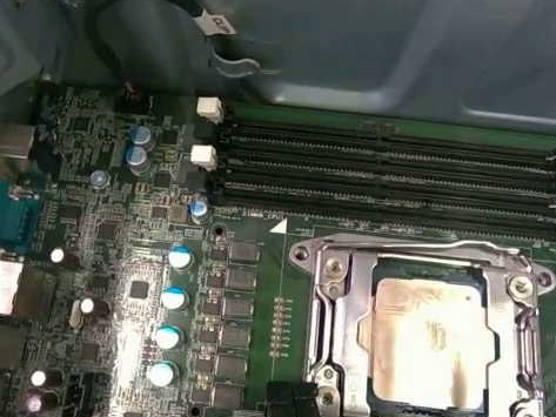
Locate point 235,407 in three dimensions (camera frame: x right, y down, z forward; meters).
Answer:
(-0.015, 0.069, 0.159)

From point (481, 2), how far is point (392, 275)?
0.093 metres

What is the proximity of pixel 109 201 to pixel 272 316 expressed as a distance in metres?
0.077

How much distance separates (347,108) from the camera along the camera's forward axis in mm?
199

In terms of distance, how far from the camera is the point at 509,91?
0.588ft

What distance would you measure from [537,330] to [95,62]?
192 mm

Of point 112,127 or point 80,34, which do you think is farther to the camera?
point 112,127

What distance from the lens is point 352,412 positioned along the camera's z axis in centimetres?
15.7

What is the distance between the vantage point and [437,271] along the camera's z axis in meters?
0.176

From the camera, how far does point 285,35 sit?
0.539 ft

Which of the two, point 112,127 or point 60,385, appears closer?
point 60,385

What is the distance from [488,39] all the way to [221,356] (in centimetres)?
13.8

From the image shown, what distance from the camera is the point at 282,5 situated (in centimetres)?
15.0

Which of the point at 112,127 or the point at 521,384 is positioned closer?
the point at 521,384

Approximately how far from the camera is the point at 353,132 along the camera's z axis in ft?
0.633

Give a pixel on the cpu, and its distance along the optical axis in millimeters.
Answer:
[427,335], 165 millimeters

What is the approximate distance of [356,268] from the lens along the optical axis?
172mm

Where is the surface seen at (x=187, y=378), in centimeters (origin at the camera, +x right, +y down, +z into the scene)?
(-3.2, 6.1, 16.3)
